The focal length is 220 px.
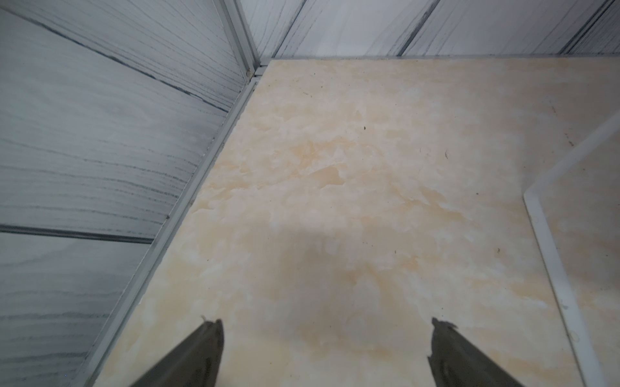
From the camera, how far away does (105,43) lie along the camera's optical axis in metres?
0.228

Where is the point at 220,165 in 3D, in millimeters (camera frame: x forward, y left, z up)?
(274, 123, 47)

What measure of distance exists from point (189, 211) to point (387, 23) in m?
0.352

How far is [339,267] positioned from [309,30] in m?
0.334

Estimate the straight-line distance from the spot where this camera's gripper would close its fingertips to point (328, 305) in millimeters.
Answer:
92

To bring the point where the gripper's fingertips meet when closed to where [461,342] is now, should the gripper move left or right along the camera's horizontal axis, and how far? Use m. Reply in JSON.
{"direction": "right", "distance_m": 0.051}

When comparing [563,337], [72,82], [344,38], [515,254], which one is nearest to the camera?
[563,337]

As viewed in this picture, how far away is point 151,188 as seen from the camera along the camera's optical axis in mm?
273

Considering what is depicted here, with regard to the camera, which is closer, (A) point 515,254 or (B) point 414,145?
(A) point 515,254

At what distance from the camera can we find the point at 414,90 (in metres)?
0.298

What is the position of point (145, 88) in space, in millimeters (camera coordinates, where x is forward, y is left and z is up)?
(268, 212, 135)

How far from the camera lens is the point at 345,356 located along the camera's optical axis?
6.46 inches

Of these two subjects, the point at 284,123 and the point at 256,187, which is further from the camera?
the point at 284,123

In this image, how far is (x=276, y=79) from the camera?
35.3cm

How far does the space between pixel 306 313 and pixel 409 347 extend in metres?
0.081

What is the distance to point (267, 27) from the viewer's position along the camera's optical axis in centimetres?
33.8

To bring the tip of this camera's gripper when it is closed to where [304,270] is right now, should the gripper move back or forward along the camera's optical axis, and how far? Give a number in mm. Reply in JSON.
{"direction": "forward", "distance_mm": 103}

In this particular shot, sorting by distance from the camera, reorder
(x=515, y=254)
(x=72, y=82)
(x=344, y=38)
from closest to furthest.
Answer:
(x=515, y=254) < (x=72, y=82) < (x=344, y=38)

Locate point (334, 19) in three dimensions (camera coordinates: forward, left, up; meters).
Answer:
(0.315, -0.025, 0.253)

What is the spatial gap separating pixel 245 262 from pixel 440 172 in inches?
8.60

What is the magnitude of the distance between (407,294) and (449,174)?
0.128m

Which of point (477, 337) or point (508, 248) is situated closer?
point (477, 337)

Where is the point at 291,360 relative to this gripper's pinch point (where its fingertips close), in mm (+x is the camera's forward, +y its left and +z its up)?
(72, 20, -61)

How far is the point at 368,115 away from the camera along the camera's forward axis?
28.4 centimetres

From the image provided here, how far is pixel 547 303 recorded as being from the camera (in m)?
0.164

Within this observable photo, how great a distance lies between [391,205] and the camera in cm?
21.9

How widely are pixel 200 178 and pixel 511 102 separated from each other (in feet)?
1.298
